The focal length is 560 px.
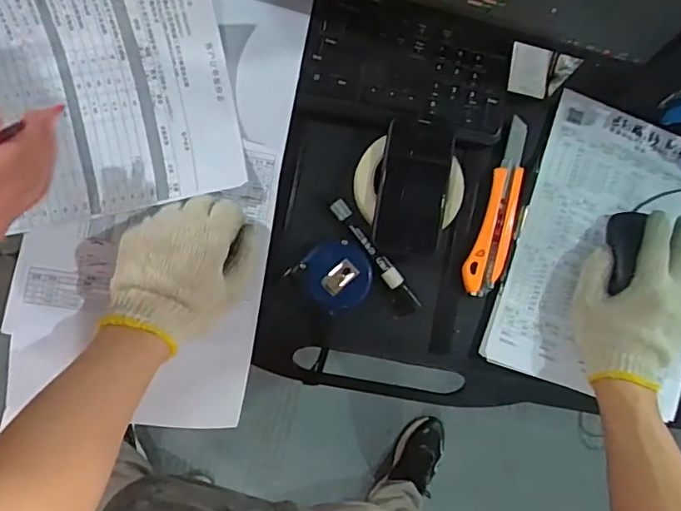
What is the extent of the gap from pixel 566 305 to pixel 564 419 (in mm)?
807

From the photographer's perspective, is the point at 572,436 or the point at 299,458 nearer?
the point at 572,436

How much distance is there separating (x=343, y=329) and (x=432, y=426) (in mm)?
1008

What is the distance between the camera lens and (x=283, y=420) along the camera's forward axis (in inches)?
54.78

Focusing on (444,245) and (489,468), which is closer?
(444,245)

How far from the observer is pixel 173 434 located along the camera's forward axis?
1357mm

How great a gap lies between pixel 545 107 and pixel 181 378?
18.01 inches

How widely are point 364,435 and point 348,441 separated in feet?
0.143

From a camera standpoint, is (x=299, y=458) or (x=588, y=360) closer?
(x=588, y=360)

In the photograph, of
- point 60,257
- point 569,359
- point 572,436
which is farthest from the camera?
point 572,436

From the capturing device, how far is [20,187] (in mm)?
420

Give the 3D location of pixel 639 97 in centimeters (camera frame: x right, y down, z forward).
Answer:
(30.4, -16.0, 56.9)

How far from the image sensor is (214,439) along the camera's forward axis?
4.484ft

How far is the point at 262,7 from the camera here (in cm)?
53.3

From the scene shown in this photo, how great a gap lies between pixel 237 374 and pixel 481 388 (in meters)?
0.243

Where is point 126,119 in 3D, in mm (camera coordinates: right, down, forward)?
(-196, -125, 514)

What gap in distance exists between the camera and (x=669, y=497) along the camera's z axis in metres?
0.444

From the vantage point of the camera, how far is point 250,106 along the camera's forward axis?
1.747 feet

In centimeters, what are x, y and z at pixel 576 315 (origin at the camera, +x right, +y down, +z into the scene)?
(23.5, 5.9, 55.8)

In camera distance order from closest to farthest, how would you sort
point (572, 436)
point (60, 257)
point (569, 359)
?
point (60, 257)
point (569, 359)
point (572, 436)

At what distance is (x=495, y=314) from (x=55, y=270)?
0.420 meters

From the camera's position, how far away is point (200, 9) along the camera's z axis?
491 mm

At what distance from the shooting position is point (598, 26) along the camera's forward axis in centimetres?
49.6
